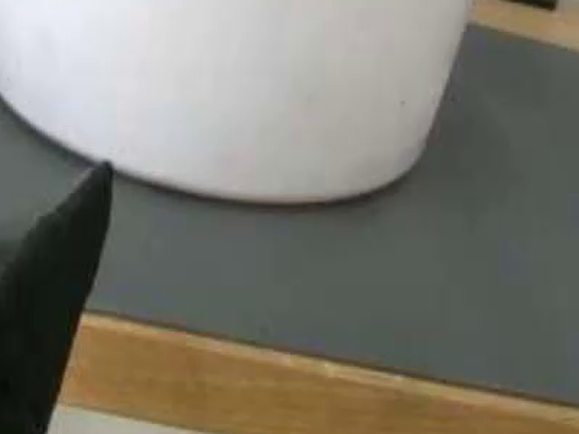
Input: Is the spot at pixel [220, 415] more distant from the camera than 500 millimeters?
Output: No.
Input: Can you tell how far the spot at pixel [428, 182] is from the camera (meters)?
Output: 0.307 meters.
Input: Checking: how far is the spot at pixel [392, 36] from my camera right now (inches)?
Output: 9.4 inches.
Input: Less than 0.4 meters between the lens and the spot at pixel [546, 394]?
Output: Yes.
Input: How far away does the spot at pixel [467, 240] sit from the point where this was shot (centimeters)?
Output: 27.6 centimeters.
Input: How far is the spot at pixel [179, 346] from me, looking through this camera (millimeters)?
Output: 205 millimeters.
